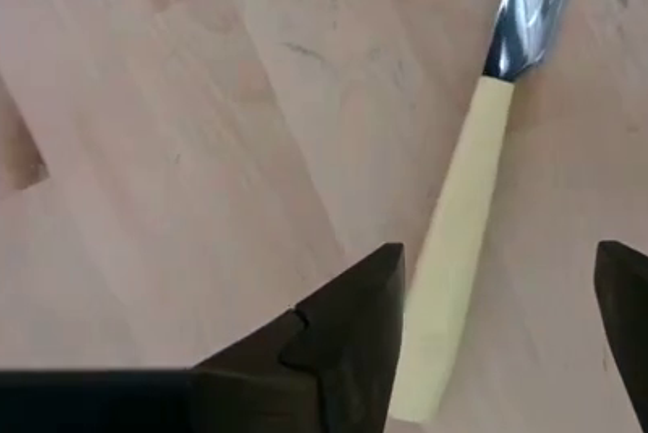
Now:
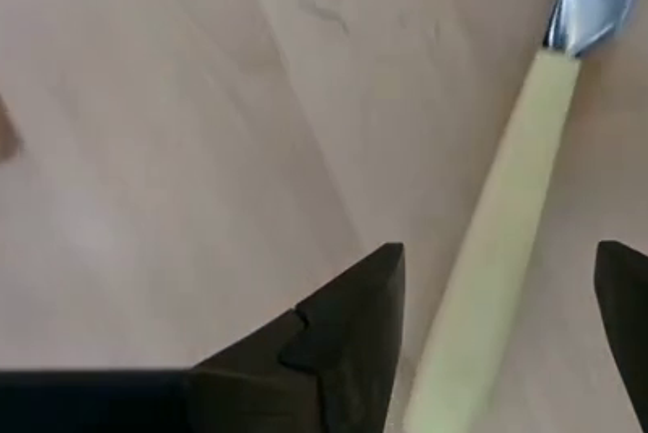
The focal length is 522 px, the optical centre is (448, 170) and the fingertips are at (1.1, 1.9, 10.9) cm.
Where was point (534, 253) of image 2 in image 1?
[484, 248]
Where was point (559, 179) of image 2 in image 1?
[502, 183]
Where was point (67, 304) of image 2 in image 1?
[81, 310]
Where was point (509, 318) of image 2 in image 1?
[466, 303]
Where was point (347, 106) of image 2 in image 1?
[326, 127]
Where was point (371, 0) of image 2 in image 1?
[345, 39]
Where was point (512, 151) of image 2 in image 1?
[461, 160]
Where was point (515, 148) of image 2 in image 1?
[464, 157]
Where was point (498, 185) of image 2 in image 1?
[450, 188]
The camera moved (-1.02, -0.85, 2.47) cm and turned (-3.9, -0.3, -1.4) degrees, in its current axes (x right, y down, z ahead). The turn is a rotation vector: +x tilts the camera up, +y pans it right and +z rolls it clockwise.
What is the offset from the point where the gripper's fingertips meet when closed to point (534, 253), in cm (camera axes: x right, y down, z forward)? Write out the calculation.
Match in image 1: (484, 248)
Lens distortion: small
Without the rotation = (484, 248) rotated by (3.9, 0.3, 1.4) degrees = (485, 213)
Shift in x = 485 - 534 = -49 px
Pixels from centre = 485 - 448 = 37 px
Depth = (focal length * move right - pixels from centre * move ahead) / shift = (522 * (-1.02) - 37 * 2.47) / (-49) = (-532.44 - 91.39) / (-49) = -623.83 / (-49) = 12.7 cm
Right of the camera = (x - centre x) * depth / focal length = (534 - 448) * 12.7 / 522 = 2.1 cm
Down from the camera = (y - centre y) * depth / focal length = (253 - 170) * 12.7 / 522 = 2.0 cm
From the fingertips = (right, down, depth) - fingertips = (2.1, 2.0, 12.7) - (1.1, 1.9, 10.9) = (1.0, 0.1, 1.8) cm
Would closing now pinch that exact spot? no
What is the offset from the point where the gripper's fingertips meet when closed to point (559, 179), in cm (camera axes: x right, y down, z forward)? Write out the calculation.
Match in image 1: (502, 183)
Lens distortion: small
Without the rotation = (502, 183) rotated by (3.9, 0.3, 1.4) degrees = (505, 149)
Shift in x = 505 - 559 = -54 px
Pixels from centre = 505 - 448 = 57 px
Depth = (focal length * move right - pixels from centre * move ahead) / shift = (522 * (-1.02) - 57 * 2.47) / (-54) = (-532.44 - 140.79) / (-54) = -673.23 / (-54) = 12.5 cm
Right of the camera = (x - centre x) * depth / focal length = (559 - 448) * 12.5 / 522 = 2.7 cm
Down from the camera = (y - centre y) * depth / focal length = (179 - 170) * 12.5 / 522 = 0.2 cm
From the fingertips = (right, down, depth) - fingertips = (2.7, 0.2, 12.5) - (1.1, 1.9, 10.9) = (1.6, -1.7, 1.6) cm
Would closing now pinch that exact spot? no
